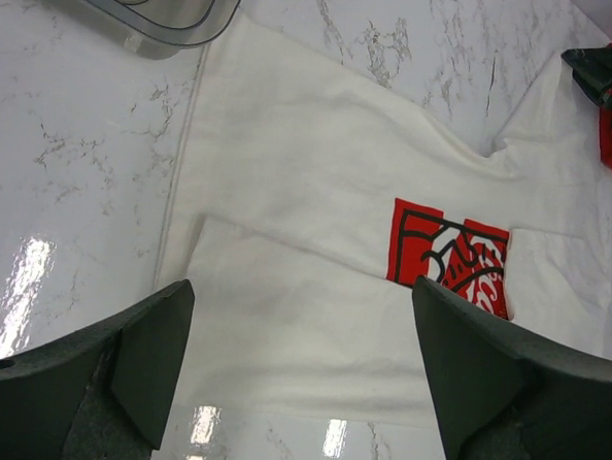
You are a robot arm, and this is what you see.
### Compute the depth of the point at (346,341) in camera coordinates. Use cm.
Depth: 38.9cm.

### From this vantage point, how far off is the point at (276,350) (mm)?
Depth: 355mm.

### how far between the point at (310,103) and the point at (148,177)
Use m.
Estimated: 0.169m.

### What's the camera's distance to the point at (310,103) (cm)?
Estimated at 39.1cm.

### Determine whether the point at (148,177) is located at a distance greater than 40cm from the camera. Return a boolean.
false

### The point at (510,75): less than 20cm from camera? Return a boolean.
false

